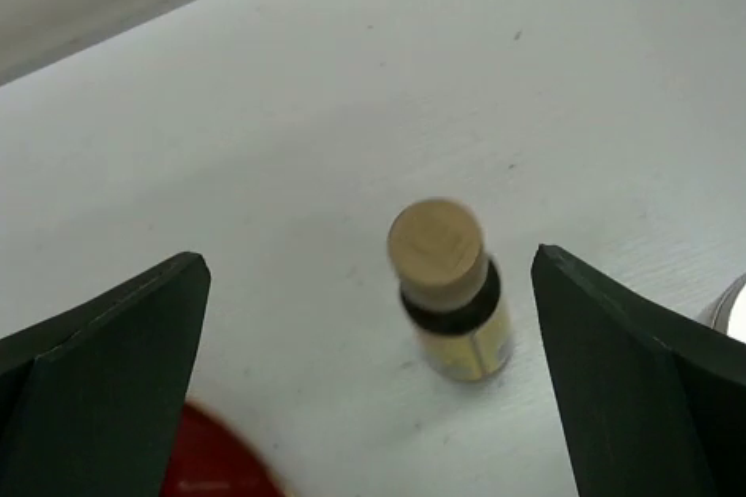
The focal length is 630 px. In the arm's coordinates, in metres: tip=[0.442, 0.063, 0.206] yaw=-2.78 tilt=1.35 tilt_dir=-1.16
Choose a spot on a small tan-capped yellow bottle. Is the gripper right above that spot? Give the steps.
Small tan-capped yellow bottle: pixel (452, 288)
Going straight down, the gripper lands at: (432, 353)
Offset right in the picture ≈ 0.015 m
Offset up in the picture ≈ 0.006 m
Picture right, in the arm's axes = (cos(yaw), sin(yaw)) = (cos(-2.78), sin(-2.78)) = (-0.935, -0.354)
Picture up, in the arm's axes = (-sin(yaw), cos(yaw)) = (0.354, -0.935)
Move = offset right · picture right + offset up · picture up = 0.015 · (-0.935, -0.354) + 0.006 · (0.354, -0.935) = (-0.012, -0.011) m
Target = tip + move = (0.442, 0.063) + (-0.012, -0.011) = (0.430, 0.052) m
Distance to move = √((-0.012)² + (-0.011)²) = 0.016 m
Lined up (within 0.02 m)? 0.016 < 0.02, so yes
